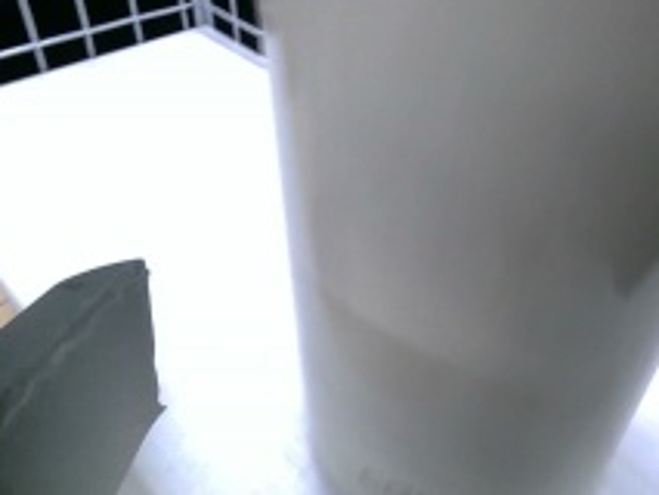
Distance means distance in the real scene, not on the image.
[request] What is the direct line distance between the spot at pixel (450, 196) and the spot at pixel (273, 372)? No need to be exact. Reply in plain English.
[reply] Approximately 107 mm.
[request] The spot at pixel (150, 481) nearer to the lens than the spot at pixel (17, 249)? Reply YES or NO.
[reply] YES
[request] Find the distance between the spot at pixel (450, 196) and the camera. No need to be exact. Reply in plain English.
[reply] Somewhere near 89 mm.
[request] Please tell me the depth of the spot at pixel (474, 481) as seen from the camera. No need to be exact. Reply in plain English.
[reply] Roughly 126 mm from the viewpoint.
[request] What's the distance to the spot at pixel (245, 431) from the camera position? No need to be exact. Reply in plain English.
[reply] Depth: 169 mm.
